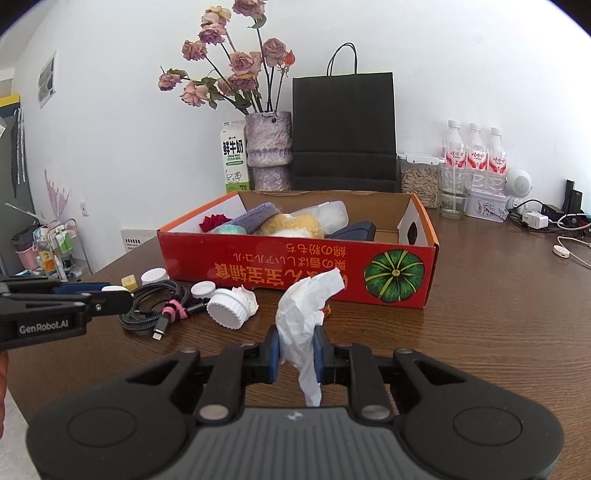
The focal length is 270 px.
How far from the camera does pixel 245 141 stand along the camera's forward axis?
70.8 cm

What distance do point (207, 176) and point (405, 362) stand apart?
0.955 metres

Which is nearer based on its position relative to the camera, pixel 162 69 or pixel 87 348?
pixel 87 348

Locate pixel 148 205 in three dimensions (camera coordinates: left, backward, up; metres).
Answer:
(0.649, -1.060, 0.267)

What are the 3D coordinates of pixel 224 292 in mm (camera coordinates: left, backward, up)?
(65, -244, -24)

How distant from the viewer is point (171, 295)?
0.309 m

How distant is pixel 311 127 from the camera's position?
2.010 feet

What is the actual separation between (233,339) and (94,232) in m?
1.589

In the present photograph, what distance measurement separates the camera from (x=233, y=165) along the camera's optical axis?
73.9 centimetres

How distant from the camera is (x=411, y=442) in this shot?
4.3 cm

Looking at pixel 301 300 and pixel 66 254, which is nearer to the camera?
pixel 301 300

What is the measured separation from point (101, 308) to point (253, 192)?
1.310ft

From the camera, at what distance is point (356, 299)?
28.2 cm

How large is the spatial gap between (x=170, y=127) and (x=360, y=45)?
0.717m

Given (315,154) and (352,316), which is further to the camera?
(315,154)

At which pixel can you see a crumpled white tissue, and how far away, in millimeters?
(307, 310), 126 millimeters

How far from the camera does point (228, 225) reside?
0.333 m

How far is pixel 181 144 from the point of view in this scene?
873 mm
